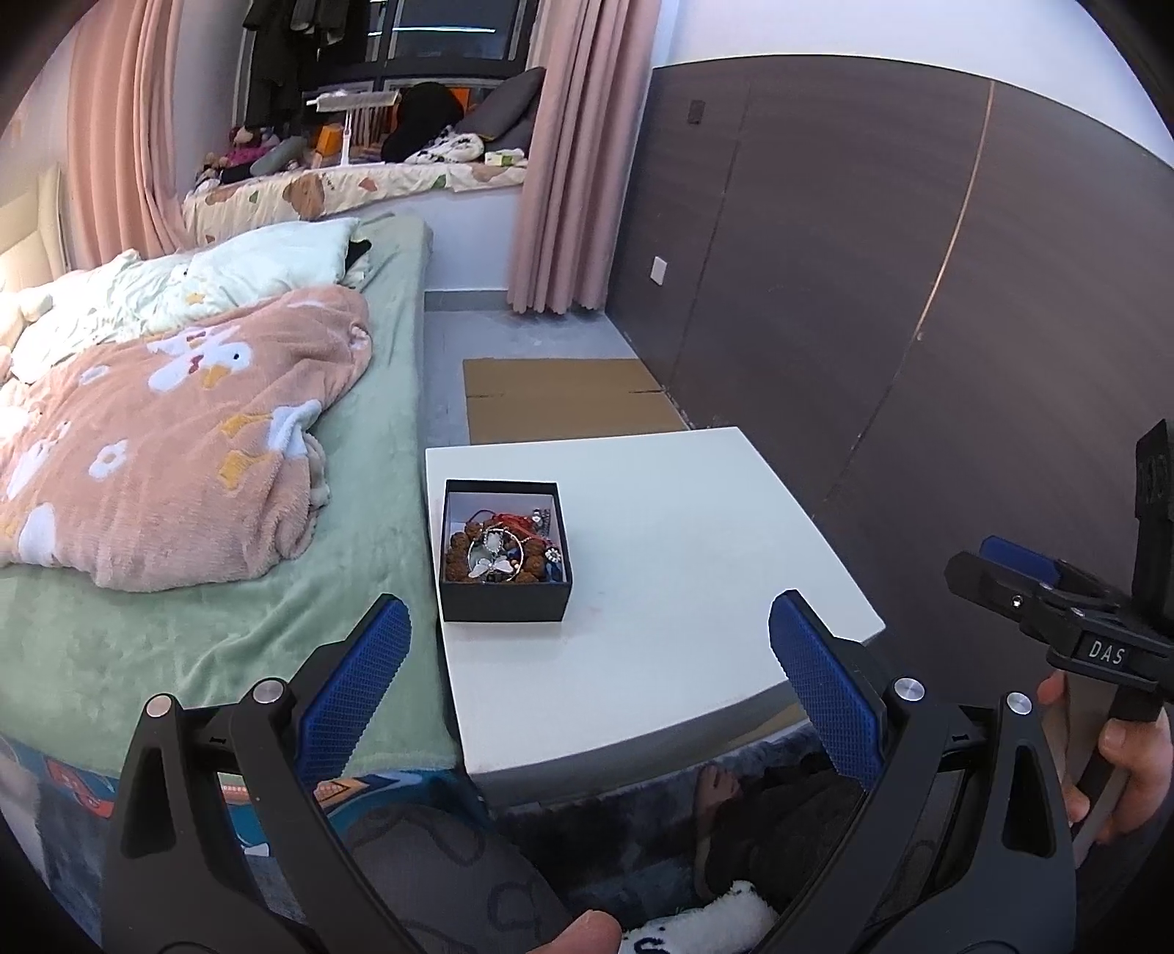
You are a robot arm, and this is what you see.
Can I get the width of the small black open-topped jewelry box?
A) 433 mm
B) 112 mm
C) 176 mm
D) 276 mm
B) 112 mm
